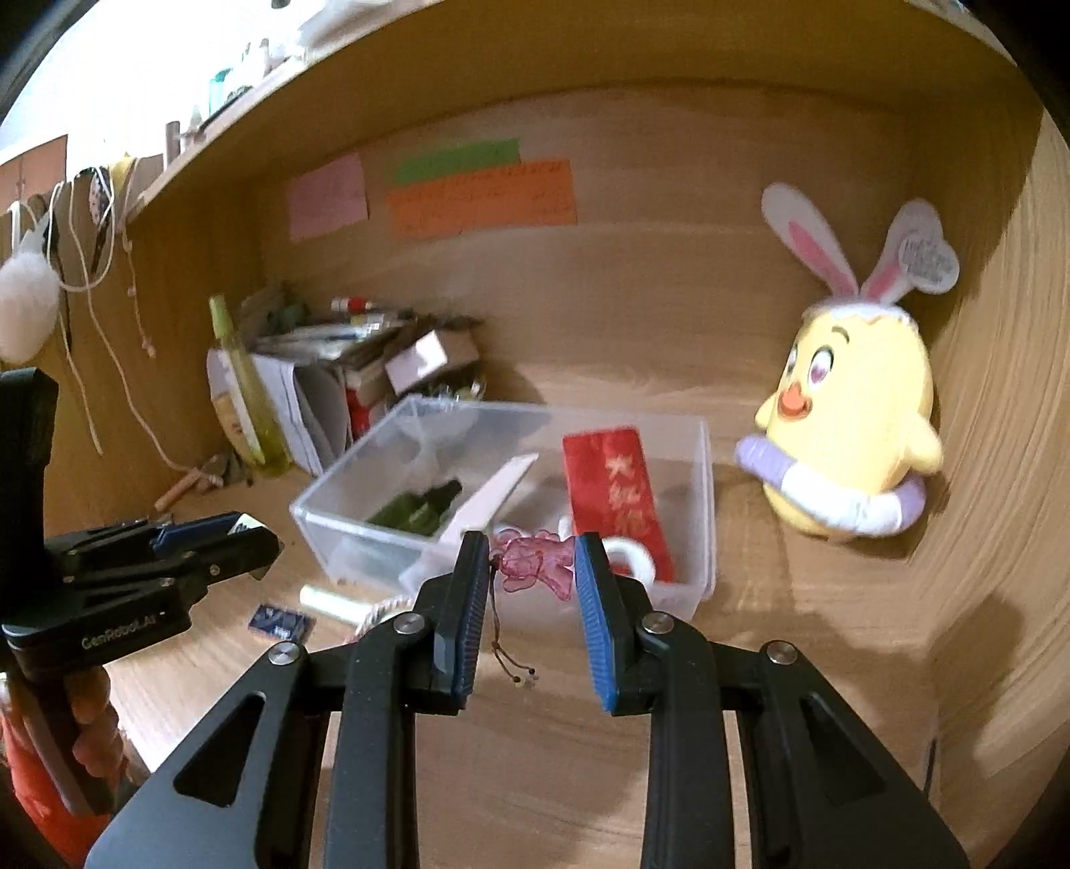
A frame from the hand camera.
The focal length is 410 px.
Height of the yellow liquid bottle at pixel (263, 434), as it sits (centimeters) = 15.5
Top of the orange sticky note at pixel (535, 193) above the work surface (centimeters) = 26.5
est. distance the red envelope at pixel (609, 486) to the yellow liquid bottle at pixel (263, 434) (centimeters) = 38.1
